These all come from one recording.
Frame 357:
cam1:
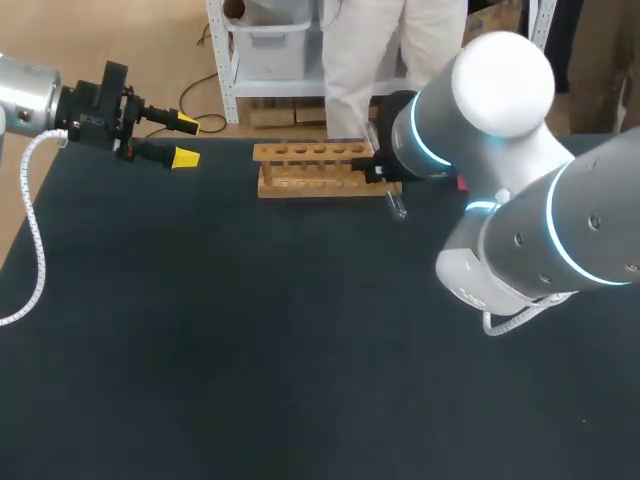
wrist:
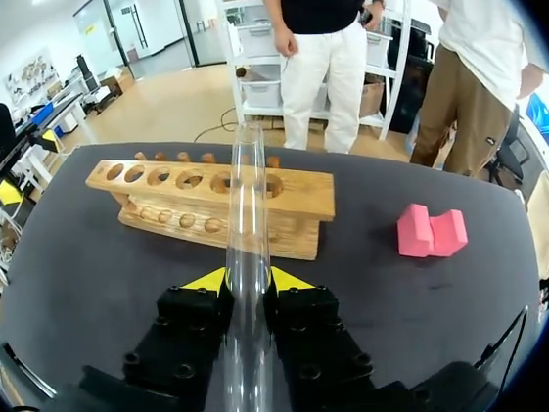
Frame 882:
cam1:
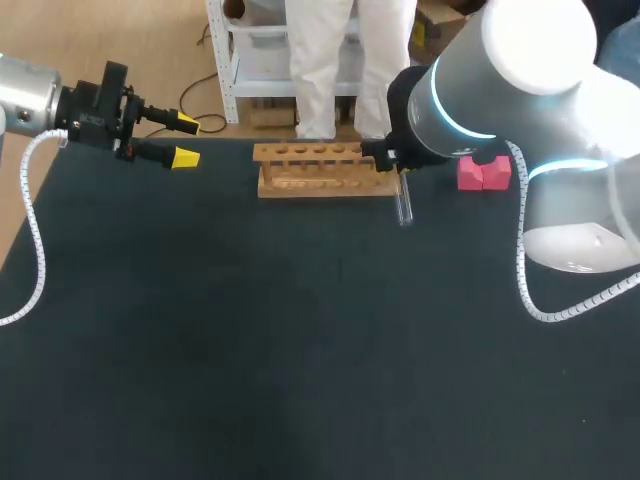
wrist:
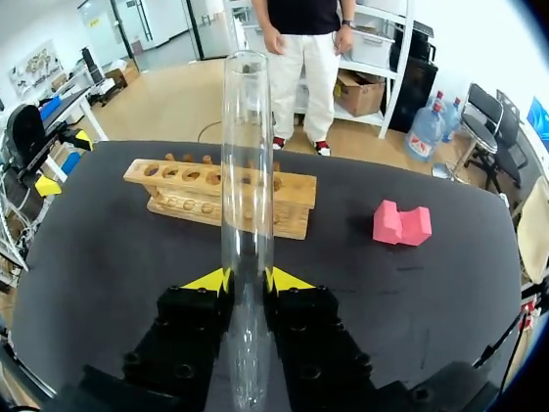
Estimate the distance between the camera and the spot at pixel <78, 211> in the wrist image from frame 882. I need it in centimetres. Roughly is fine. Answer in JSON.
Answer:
{"estimate_cm": 28}
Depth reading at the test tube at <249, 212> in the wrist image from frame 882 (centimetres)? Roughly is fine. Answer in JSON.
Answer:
{"estimate_cm": 9}
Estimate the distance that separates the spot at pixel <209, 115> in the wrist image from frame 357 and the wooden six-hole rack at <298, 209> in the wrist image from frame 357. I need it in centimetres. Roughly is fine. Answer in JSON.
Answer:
{"estimate_cm": 190}
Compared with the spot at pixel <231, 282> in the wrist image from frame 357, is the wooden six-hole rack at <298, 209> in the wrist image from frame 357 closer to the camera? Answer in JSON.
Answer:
{"estimate": false}
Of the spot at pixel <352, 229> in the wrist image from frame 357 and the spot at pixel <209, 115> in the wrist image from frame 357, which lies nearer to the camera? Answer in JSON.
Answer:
{"estimate": "spot at pixel <352, 229> in the wrist image from frame 357"}
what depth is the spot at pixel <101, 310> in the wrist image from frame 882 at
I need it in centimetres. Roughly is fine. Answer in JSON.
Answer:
{"estimate_cm": 19}
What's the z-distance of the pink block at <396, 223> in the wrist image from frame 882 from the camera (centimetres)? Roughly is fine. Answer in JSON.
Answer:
{"estimate_cm": 23}
